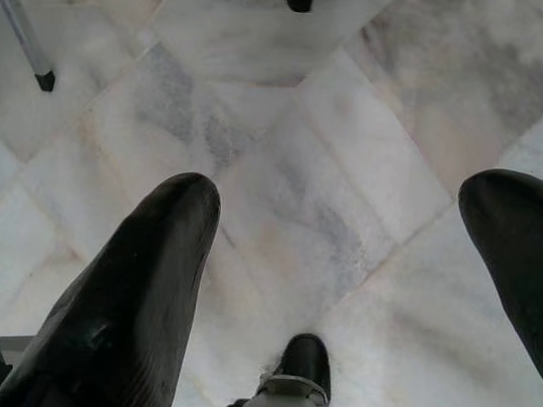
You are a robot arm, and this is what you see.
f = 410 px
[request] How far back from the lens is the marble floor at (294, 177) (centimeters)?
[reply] 66.0 centimeters
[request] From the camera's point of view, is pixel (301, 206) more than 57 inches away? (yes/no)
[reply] no
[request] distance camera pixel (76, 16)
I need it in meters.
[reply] 0.748 meters
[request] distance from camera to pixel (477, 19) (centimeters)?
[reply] 64.8 centimeters
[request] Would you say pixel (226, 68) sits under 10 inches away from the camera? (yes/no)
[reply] no
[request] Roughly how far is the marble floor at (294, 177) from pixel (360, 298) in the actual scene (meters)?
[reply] 0.216 meters
